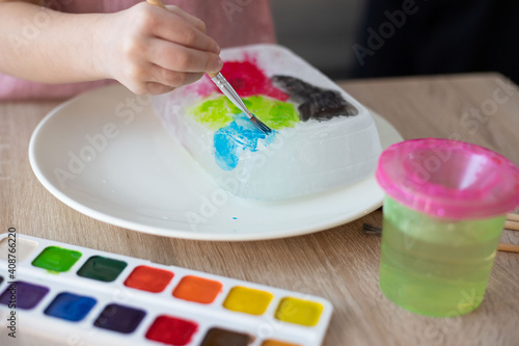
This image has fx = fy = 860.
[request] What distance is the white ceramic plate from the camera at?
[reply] 60.3cm
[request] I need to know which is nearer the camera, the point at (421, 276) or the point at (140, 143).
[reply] the point at (421, 276)
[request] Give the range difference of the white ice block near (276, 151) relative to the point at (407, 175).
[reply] 9.4cm
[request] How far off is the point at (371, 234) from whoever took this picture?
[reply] 56.1cm
